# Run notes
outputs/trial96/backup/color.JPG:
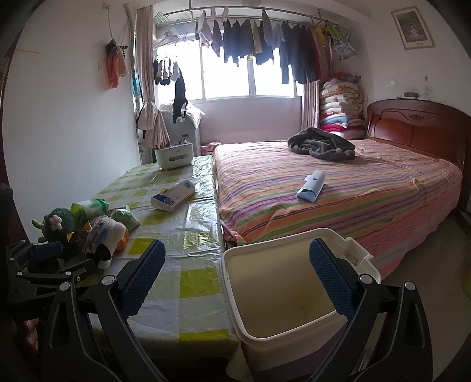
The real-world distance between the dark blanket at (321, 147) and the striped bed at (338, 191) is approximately 20.9 inches.
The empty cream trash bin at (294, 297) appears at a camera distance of 10.4 inches.
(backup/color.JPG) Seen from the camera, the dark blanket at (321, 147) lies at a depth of 35.4 inches.
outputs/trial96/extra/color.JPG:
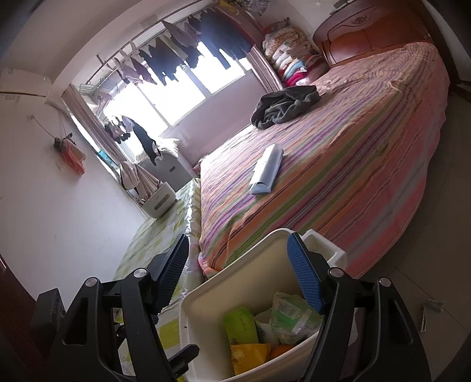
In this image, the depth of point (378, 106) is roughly 13.6 inches.
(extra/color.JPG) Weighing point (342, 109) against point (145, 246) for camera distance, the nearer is point (342, 109).
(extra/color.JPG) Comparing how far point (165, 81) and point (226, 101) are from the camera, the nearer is point (165, 81).
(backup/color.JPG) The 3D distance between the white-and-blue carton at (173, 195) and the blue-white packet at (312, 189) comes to 14.2 inches.
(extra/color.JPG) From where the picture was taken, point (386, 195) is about 14.2 inches away.
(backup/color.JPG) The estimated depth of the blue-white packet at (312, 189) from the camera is 16.5 inches.
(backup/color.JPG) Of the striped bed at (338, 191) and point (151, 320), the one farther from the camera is the striped bed at (338, 191).
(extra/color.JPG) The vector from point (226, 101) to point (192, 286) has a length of 110.0 inches.
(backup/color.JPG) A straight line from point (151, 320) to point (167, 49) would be 124.0 inches long.
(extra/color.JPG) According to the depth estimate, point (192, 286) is 12.1 inches from the camera.
